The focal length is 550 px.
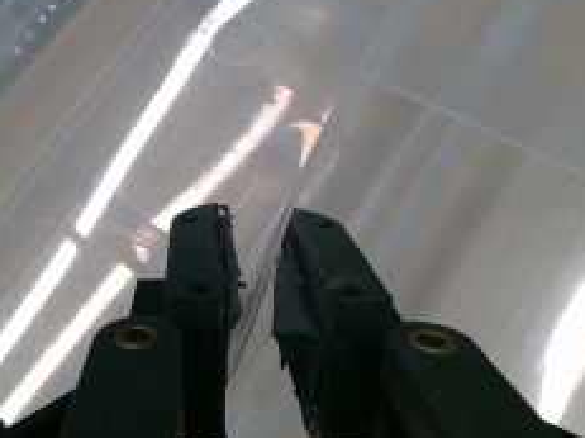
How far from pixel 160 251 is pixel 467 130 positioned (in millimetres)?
168

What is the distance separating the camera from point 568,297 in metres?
0.266

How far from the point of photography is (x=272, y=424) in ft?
0.811

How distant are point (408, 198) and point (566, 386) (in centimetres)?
10.5

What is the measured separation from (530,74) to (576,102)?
0.026 meters

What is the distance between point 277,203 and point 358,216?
0.134 feet

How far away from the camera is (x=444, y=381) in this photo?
6.8 cm

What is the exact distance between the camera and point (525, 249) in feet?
0.900

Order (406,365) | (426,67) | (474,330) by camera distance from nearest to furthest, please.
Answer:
(406,365)
(474,330)
(426,67)

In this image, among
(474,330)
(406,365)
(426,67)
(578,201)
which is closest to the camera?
(406,365)

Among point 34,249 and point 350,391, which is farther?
point 34,249

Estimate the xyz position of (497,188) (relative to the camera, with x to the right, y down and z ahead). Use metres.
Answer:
(0.098, -0.015, 0.285)

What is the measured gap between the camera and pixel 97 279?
26.8 cm

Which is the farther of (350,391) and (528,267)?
(528,267)

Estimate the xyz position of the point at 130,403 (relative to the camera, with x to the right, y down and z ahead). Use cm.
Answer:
(-1.8, 2.1, 5.9)

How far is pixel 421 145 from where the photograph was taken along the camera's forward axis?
294mm

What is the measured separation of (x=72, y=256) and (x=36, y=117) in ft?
0.298

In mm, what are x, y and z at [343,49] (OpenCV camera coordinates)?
(27, -95, 316)

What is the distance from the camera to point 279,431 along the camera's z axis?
246 mm

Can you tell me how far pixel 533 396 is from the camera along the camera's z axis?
25.1cm

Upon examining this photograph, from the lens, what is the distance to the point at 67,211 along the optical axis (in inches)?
11.05
